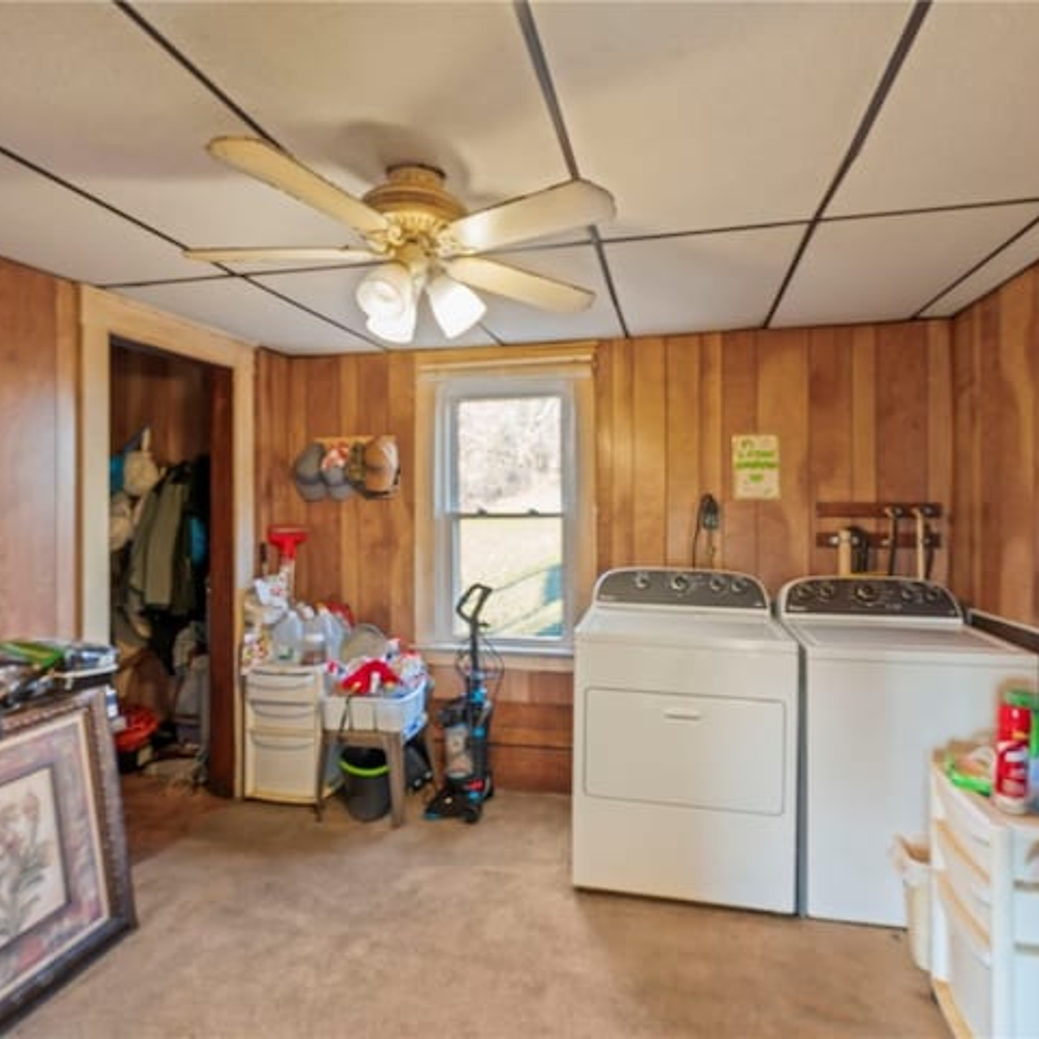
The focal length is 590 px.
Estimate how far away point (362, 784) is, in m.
2.664
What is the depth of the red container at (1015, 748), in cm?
151.7
